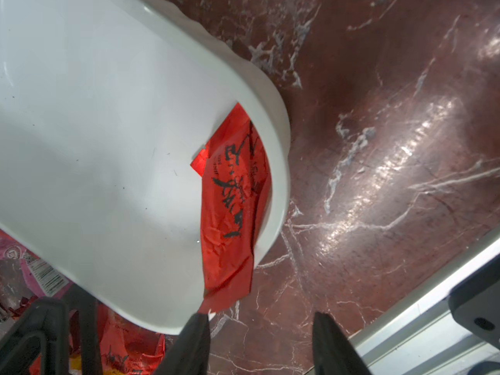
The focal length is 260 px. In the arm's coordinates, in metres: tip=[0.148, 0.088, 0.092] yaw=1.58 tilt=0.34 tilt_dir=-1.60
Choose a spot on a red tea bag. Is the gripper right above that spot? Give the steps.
Red tea bag: at (236, 199)
Where the gripper would land: (306, 203)
Error right in the image: about -0.025 m
Error up in the image: about 0.026 m
Image right, in the arm's axes = (cos(yaw), sin(yaw)) = (cos(1.58), sin(1.58)) = (-0.009, 1.000)
Image up, in the arm's axes = (-sin(yaw), cos(yaw)) = (-1.000, -0.009)
Move = error right * image right + error up * image up = -0.025 * (-0.009, 1.000) + 0.026 * (-1.000, -0.009) = (-0.026, -0.025) m
New position = tip + move = (0.148, 0.088) + (-0.026, -0.025) = (0.122, 0.063) m
Length of the move = sqrt((-0.026)^2 + (-0.025)^2) = 0.036 m
Lined up (within 0.02 m)? 0.036 >= 0.02, so no
